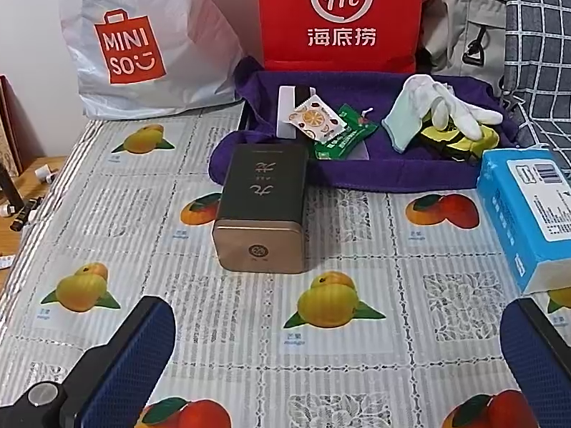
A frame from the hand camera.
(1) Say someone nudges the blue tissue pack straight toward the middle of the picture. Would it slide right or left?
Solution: Left
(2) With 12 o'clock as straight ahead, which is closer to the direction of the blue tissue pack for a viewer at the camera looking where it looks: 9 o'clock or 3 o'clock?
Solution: 3 o'clock
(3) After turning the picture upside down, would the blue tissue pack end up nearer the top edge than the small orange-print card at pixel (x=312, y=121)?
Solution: Yes
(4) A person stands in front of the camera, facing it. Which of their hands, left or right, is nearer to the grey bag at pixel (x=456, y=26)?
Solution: Left
